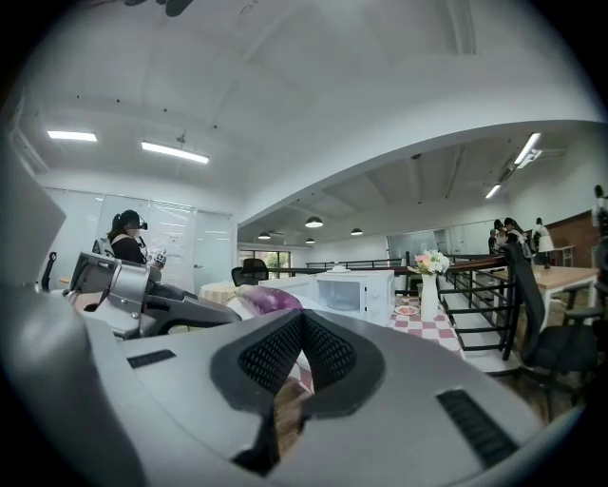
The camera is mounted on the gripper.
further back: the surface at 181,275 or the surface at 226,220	the surface at 226,220
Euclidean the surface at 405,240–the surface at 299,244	4.2 m
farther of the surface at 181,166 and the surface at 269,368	the surface at 181,166
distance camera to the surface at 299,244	6.1 m
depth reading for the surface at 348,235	5.7 m
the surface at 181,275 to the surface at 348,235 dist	5.6 m
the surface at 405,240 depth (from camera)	4.8 m
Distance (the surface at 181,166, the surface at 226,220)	1.8 m
